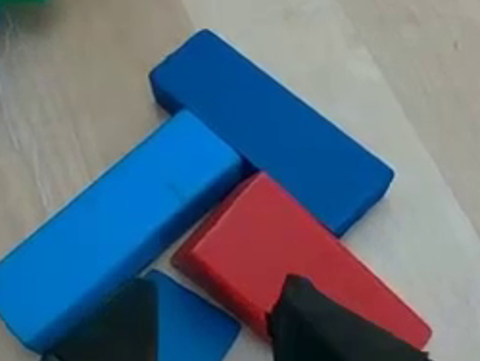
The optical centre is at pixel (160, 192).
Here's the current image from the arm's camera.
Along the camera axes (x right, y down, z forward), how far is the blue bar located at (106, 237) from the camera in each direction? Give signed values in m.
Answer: (-0.015, 0.011, 0.164)
